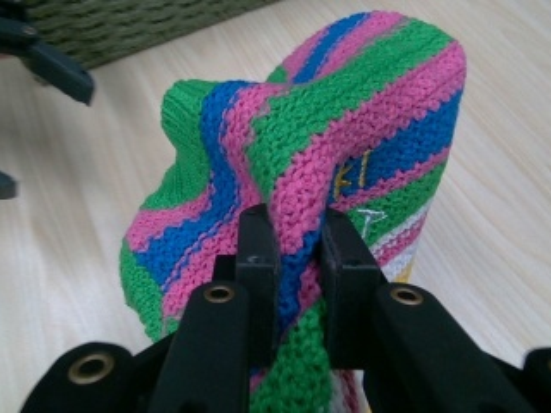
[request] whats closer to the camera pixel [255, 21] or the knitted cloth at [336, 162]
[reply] knitted cloth at [336, 162]
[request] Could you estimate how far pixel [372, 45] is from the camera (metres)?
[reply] 0.115
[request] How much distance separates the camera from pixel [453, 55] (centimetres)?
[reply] 10.7
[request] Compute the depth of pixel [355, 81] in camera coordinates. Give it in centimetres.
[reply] 9.9
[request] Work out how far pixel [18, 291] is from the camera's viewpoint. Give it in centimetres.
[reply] 23.8
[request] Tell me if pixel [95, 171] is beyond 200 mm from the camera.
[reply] yes
